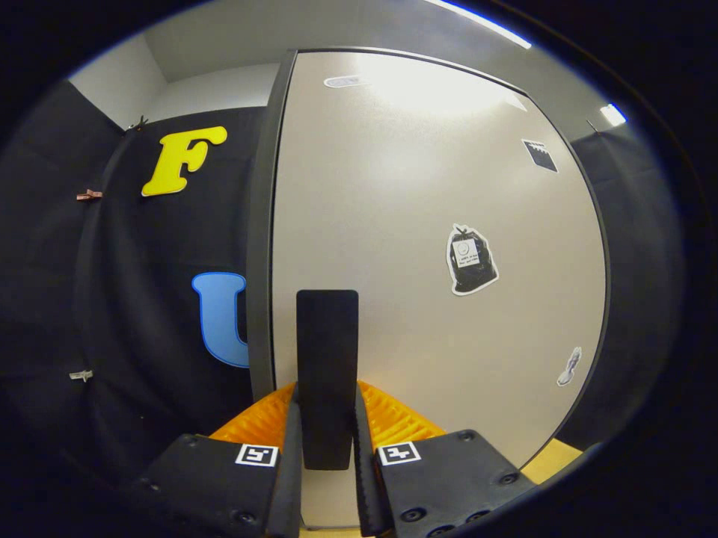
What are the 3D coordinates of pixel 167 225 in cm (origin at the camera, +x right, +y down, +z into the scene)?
(-52.9, -14.7, 50.7)

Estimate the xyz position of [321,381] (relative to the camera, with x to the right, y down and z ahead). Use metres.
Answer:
(-0.018, 0.065, 0.109)

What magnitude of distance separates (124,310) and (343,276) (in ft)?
2.33

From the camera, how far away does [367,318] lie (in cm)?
17.1

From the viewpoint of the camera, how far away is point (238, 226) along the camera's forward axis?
1.890ft

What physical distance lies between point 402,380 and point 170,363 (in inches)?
26.77

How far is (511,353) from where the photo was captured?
19.8 cm

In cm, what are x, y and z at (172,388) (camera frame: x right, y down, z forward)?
(-54.2, 41.4, 46.7)

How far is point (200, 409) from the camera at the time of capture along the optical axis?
1.626ft

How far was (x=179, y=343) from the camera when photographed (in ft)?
1.65

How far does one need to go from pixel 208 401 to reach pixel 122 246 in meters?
0.60

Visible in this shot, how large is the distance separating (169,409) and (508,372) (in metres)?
0.87

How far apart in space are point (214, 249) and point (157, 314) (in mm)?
278

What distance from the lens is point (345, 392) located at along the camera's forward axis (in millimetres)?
109

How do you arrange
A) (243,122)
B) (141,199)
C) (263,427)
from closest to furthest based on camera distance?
1. (263,427)
2. (141,199)
3. (243,122)

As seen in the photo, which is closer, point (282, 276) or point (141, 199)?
point (282, 276)

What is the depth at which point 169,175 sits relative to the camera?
50.6cm

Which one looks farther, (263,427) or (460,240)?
(460,240)

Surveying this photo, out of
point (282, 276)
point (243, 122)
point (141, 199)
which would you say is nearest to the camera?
point (282, 276)

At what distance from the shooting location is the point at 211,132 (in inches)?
21.58

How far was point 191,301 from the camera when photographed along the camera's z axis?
0.52m

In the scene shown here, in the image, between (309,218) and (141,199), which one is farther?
(141,199)

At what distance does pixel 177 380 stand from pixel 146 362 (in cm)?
11.5
